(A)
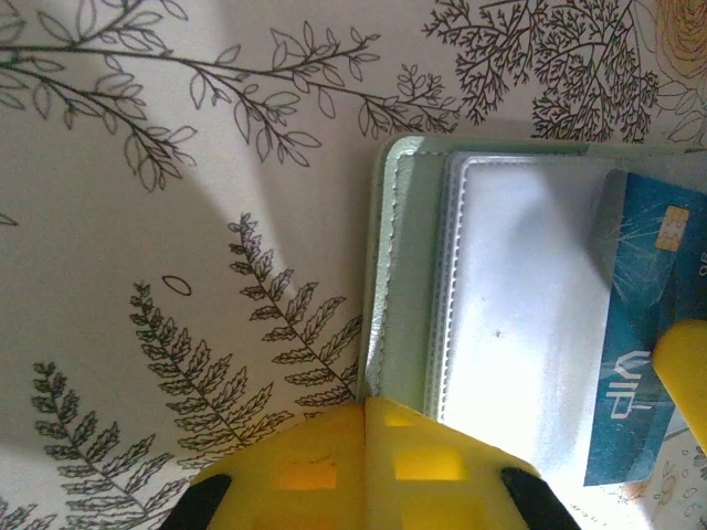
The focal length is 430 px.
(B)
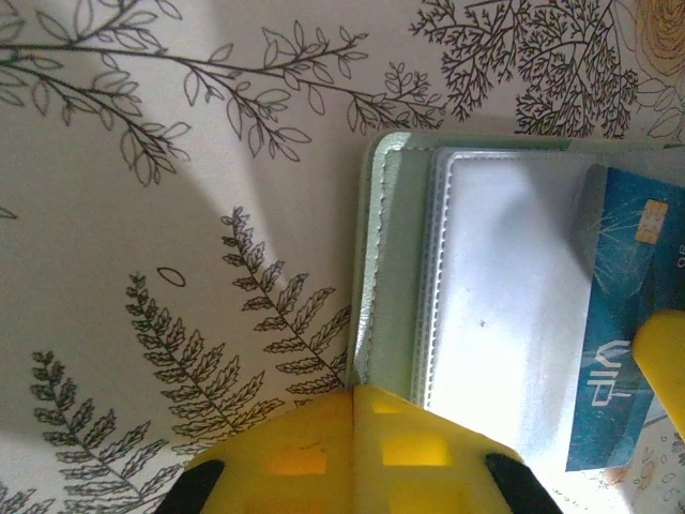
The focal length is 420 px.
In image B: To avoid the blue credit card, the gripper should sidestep left.
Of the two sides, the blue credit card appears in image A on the right.
